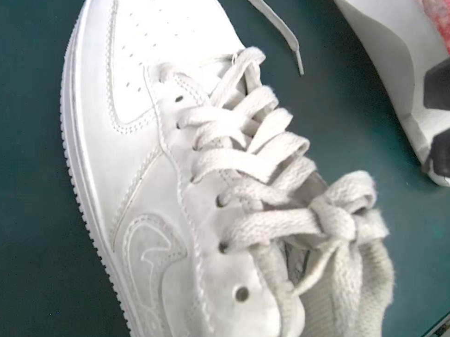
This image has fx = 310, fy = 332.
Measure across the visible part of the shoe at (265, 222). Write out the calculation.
True size ≈ 11.4 cm
Opposite edges: (108, 274), (373, 187)
Size in pixels = √((373 − 108)² + (274 − 187)²) = 279 px
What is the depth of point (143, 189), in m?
0.13
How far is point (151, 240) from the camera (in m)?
0.12
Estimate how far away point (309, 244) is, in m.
0.11
